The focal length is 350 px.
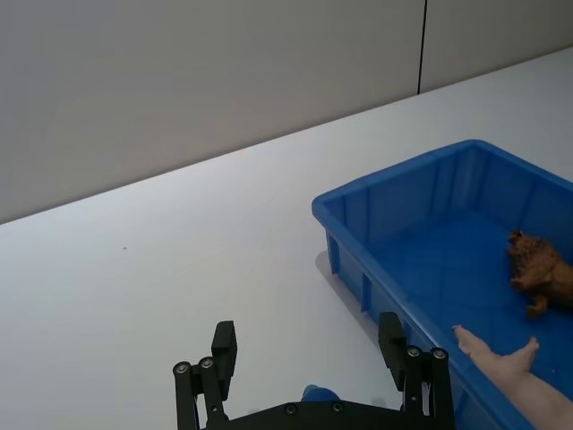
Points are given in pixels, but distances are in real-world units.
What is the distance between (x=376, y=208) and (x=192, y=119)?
0.288m

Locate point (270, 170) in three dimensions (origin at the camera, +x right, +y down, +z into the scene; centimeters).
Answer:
(-2.2, -5.0, 45.3)

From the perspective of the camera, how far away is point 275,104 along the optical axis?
1.659ft

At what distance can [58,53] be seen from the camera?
1.215 ft

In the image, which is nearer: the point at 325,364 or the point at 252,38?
the point at 325,364

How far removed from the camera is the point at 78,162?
43.6cm

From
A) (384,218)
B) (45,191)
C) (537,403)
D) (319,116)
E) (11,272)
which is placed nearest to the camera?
(537,403)

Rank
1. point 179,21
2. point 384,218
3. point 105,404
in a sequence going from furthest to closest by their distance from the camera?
point 179,21
point 384,218
point 105,404

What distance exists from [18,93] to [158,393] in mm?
346

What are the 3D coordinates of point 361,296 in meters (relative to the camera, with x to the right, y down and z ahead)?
(0.054, 0.064, 0.258)

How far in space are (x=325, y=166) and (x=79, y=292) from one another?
0.300 m

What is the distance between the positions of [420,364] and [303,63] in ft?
1.433

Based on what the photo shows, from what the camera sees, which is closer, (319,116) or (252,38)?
(252,38)

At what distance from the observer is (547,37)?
2.098ft

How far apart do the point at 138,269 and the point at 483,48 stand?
644 millimetres

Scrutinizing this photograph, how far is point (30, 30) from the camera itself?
352mm

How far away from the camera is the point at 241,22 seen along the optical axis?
0.429 meters

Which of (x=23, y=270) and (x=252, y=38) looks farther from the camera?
(x=252, y=38)

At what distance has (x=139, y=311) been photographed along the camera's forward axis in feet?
0.987

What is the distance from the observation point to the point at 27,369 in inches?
10.55

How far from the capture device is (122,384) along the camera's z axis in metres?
0.252

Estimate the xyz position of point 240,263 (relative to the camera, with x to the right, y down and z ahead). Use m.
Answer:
(-0.045, 0.051, 0.332)

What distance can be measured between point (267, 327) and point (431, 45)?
518 mm
